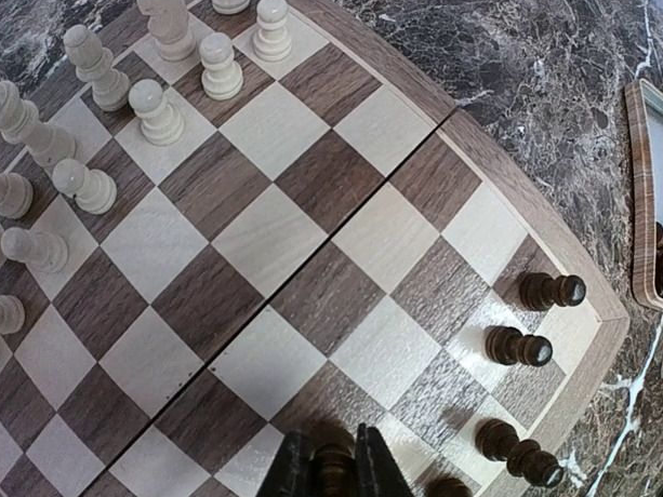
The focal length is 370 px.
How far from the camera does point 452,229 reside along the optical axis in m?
0.14

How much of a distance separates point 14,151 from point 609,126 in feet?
1.10

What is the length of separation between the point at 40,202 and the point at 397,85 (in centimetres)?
15.3

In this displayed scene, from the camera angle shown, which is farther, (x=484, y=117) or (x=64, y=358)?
(x=484, y=117)

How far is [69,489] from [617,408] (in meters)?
0.29

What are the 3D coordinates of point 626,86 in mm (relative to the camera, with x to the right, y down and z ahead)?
(224, -121, 200)

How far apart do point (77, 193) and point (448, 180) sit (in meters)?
0.13

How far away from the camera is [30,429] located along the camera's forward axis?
0.334 feet

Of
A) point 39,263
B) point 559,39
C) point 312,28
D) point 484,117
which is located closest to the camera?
point 39,263

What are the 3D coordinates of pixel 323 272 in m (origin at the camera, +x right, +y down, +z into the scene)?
(-0.003, 0.008, 0.127)

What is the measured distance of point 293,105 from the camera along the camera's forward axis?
0.13 meters

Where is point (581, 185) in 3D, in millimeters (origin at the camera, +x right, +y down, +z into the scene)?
(146, -37, 181)

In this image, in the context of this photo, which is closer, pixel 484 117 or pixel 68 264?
pixel 68 264

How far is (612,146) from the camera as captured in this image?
191 mm

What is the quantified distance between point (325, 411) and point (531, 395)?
0.289 ft

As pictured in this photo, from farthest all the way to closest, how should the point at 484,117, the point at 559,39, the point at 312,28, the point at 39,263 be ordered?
the point at 559,39 → the point at 484,117 → the point at 312,28 → the point at 39,263

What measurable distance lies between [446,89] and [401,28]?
4.3cm

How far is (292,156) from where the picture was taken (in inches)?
5.16

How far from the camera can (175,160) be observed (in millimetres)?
125

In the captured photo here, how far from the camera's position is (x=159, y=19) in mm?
106

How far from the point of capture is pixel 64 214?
11.6 centimetres

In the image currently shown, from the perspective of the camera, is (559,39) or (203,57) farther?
(559,39)

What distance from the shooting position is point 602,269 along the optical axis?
0.18 meters
